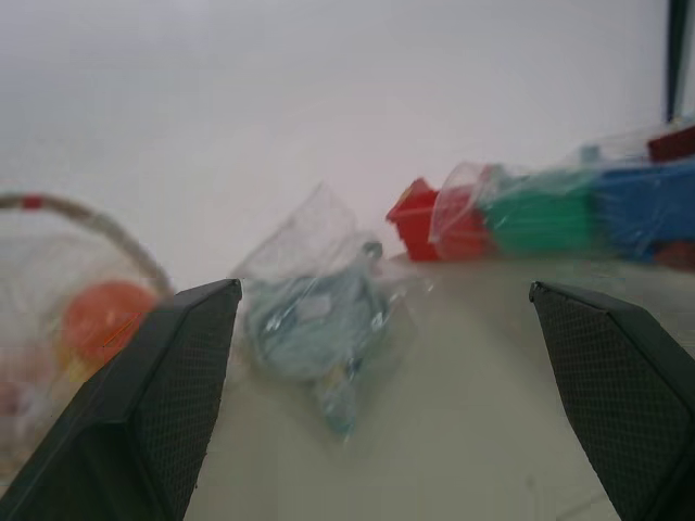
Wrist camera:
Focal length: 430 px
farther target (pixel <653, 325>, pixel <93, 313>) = pixel <93, 313>
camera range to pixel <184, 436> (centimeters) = 7.0
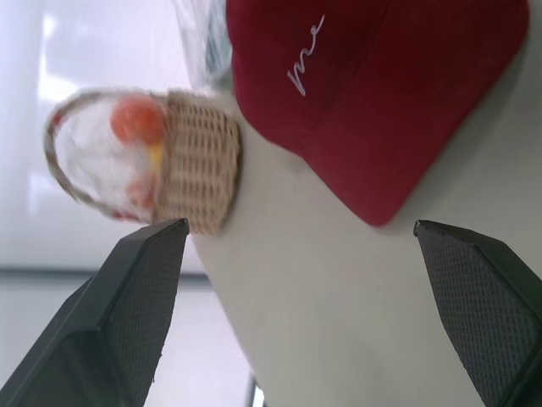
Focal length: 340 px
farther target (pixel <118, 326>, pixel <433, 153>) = pixel <433, 153>
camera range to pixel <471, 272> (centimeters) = 7.6
